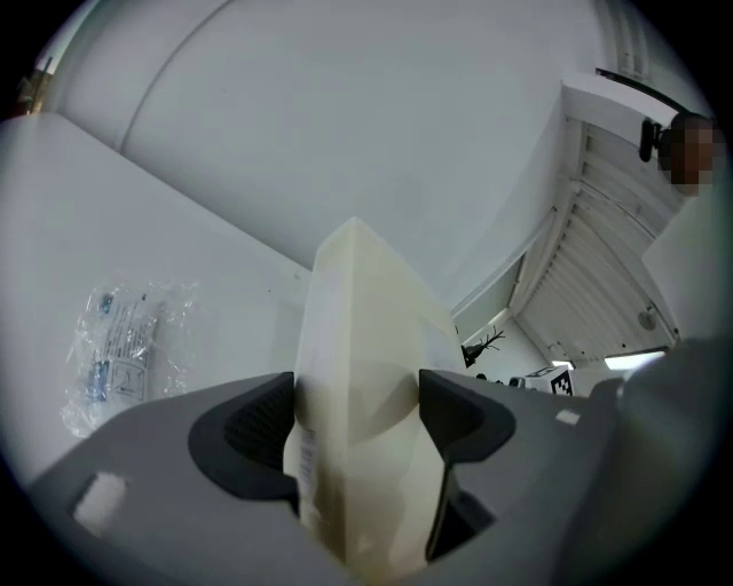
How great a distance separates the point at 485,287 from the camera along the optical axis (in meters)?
1.320

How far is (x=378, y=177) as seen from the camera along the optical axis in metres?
0.420

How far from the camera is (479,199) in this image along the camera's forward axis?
0.629m

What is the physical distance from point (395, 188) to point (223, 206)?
0.455 meters

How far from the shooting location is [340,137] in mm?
317

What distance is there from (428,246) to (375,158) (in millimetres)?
437

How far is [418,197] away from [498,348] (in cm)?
505.6

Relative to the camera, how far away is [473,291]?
1362 millimetres

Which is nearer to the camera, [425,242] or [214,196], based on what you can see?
[214,196]

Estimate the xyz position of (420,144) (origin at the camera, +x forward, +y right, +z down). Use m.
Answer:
(0.390, 0.156, -0.416)

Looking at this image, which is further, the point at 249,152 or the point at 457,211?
the point at 457,211

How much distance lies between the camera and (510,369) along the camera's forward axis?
139.22 inches

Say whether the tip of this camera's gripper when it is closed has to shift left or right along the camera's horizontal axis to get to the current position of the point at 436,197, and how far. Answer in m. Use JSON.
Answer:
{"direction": "right", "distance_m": 0.243}

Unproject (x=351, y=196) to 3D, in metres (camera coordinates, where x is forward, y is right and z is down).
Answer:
(0.426, -0.039, -0.255)

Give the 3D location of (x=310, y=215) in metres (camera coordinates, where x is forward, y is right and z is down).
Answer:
(0.416, -0.142, -0.197)

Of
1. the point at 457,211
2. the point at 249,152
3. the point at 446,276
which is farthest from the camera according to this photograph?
the point at 446,276

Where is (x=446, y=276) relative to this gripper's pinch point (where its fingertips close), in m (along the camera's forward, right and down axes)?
(0.849, 0.463, -0.142)

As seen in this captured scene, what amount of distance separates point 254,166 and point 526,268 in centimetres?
288.3

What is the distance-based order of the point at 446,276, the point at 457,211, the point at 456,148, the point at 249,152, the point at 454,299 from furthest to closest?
the point at 454,299 > the point at 446,276 > the point at 457,211 > the point at 456,148 > the point at 249,152

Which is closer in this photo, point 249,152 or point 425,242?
point 249,152

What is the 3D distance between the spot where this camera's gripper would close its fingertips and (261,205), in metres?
0.431

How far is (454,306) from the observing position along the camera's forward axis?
140.5 cm

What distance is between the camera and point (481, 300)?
1845mm

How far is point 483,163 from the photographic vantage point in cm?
49.8

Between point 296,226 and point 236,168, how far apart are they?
197 millimetres

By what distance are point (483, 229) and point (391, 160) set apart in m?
0.698
